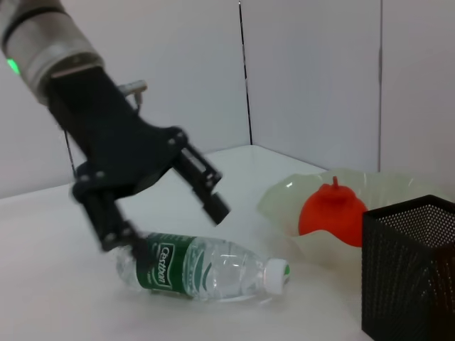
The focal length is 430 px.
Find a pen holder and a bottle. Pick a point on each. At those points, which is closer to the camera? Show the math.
Pen holder: pixel (408, 252), depth ≈ 29.9 cm
Bottle: pixel (202, 269), depth ≈ 41.5 cm
Depths: 29.9 < 41.5
Closer to the camera: pen holder
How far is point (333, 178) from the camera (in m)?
0.502
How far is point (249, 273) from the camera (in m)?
0.414
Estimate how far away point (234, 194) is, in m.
0.723
